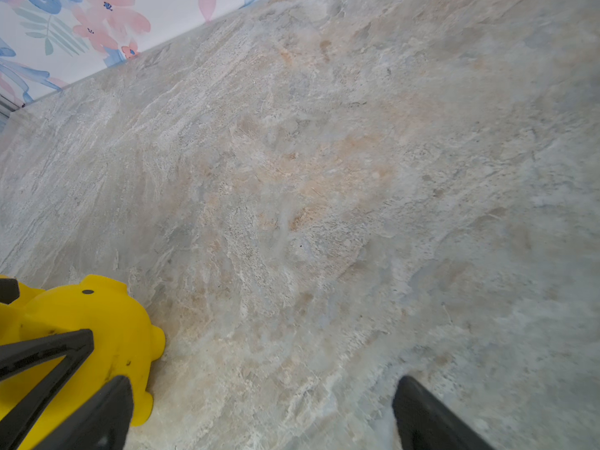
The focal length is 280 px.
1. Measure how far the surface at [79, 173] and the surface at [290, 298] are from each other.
~0.386 m
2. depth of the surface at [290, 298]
~0.220 m
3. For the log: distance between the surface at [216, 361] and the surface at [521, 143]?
~0.266 m
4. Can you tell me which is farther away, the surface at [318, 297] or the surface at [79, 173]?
the surface at [79, 173]
